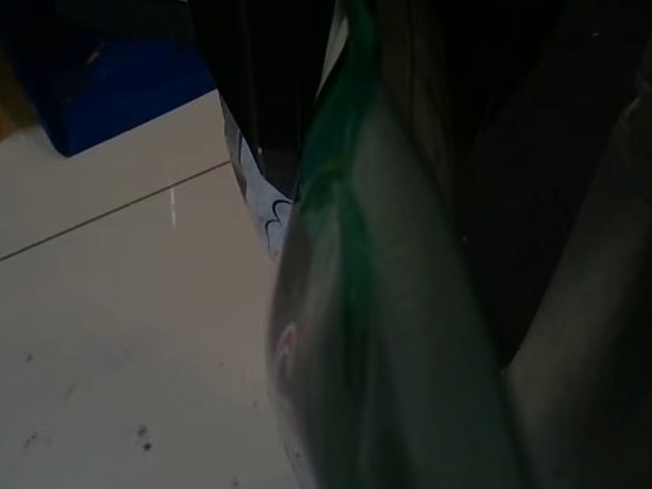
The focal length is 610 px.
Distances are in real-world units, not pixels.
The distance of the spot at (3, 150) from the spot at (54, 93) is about 10.0 cm.
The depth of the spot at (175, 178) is 71.0 cm.
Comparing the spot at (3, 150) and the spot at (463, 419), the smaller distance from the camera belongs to the spot at (463, 419).
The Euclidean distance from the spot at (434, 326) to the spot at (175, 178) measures 67.3 cm.
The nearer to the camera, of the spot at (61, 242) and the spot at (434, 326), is the spot at (434, 326).
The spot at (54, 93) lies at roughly 77.9 cm from the camera.
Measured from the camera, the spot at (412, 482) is 6.4 cm away.
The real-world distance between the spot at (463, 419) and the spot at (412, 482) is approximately 0.9 cm.
